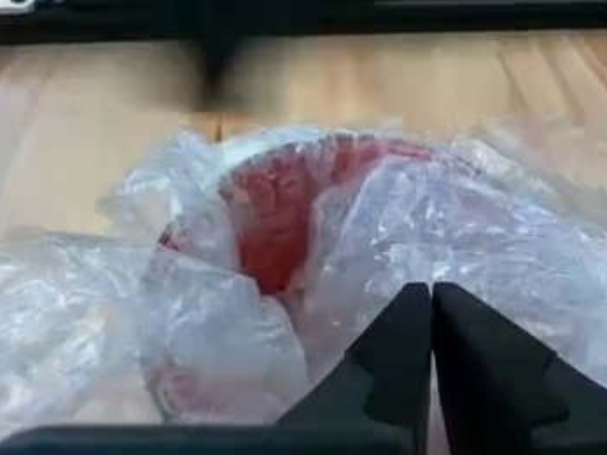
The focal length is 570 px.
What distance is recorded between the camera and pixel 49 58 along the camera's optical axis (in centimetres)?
35.1

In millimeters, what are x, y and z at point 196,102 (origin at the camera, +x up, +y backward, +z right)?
(69, -320, -58)

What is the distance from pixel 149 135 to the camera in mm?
304

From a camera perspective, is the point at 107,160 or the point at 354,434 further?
the point at 107,160

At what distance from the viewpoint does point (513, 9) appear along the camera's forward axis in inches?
13.86

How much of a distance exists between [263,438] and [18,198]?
0.276 meters

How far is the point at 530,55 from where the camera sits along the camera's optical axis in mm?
342

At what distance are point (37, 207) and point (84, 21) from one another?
0.136 m

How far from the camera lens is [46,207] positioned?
10.82 inches

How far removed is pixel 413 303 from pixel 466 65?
0.280 meters

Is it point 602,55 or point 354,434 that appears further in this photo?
point 602,55

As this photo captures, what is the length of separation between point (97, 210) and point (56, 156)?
4.8cm

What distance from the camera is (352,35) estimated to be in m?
0.359

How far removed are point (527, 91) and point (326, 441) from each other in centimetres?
32.6

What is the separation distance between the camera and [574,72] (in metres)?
0.329

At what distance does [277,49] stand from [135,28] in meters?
0.086

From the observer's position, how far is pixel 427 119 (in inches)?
12.02

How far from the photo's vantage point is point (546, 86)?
0.321 meters

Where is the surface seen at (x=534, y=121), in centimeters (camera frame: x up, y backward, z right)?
(5.9, -30.1, 12.9)

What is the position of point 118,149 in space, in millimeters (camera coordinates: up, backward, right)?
(40, -298, -92)

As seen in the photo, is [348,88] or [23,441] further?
[348,88]
